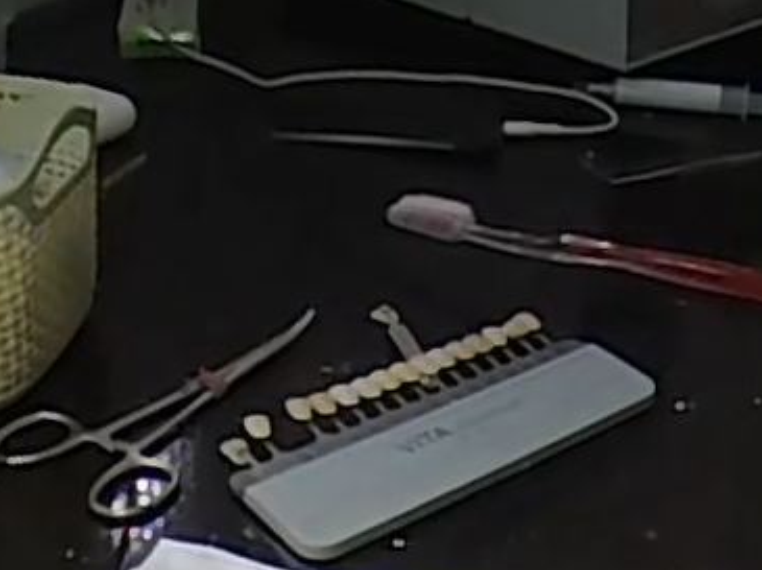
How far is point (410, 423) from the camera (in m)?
0.431
